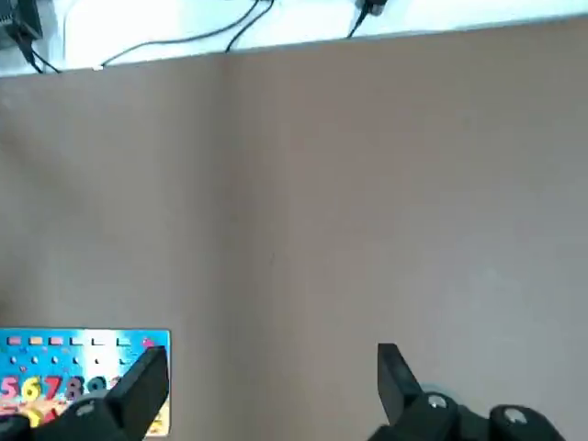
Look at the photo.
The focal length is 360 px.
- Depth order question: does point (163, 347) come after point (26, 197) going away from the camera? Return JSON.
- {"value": false}
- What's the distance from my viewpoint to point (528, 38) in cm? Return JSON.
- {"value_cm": 60.7}
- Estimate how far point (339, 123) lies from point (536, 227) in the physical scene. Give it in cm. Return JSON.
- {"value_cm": 37.7}
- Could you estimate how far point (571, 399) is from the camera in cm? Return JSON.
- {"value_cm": 58.0}
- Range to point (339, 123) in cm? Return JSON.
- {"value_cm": 61.6}
